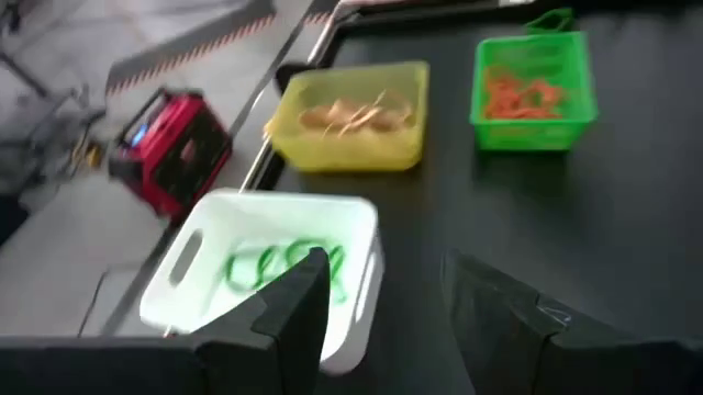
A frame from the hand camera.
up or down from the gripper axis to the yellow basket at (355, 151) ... down
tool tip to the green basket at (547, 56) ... 44.7 cm
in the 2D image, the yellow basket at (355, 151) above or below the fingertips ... above
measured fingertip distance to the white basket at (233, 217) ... 30.6 cm
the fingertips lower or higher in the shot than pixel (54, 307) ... higher
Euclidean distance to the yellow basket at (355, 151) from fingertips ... 31.9 cm
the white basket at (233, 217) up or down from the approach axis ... down
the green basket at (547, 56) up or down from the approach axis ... up
